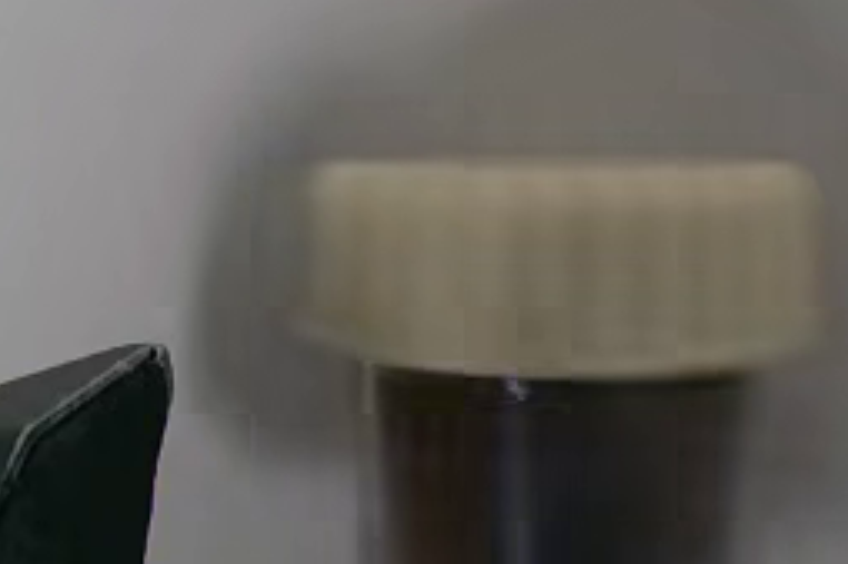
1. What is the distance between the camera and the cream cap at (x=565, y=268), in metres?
0.083 m
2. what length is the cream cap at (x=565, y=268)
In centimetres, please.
3.6 cm
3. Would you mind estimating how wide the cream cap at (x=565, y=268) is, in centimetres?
1.4 cm
